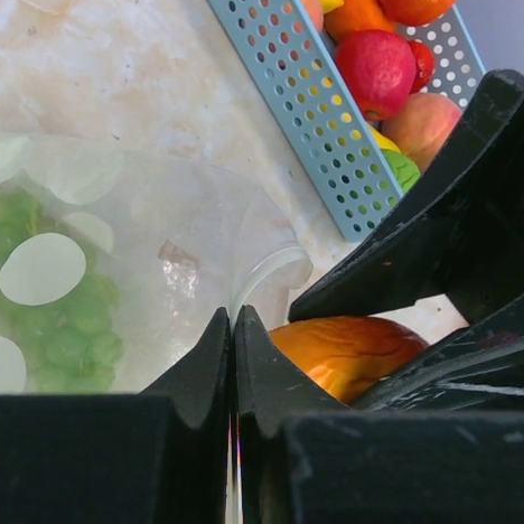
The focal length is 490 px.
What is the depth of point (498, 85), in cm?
16.6
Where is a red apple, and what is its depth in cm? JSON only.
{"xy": [375, 59], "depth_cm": 40.6}
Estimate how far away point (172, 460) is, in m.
0.038
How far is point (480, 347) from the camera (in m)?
0.147
